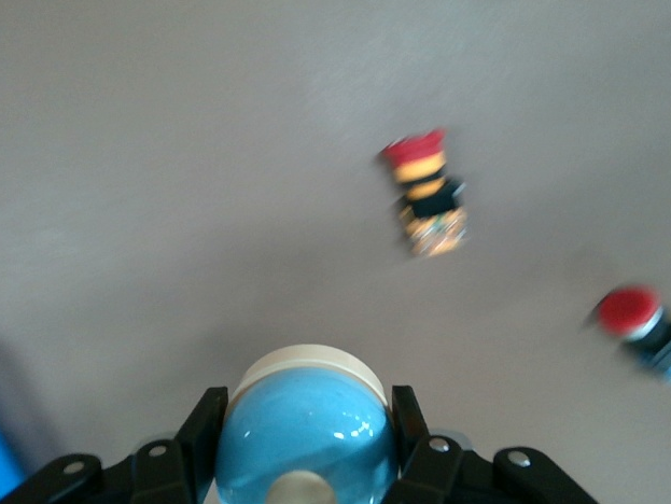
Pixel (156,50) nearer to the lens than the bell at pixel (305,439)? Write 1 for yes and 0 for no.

0

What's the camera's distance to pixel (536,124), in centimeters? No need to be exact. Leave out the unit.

29

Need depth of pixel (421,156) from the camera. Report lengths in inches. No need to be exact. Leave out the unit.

10

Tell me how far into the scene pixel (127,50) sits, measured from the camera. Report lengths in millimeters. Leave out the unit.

270

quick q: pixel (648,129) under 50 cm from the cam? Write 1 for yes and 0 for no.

1

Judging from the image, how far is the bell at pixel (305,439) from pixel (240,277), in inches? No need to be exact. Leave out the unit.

8

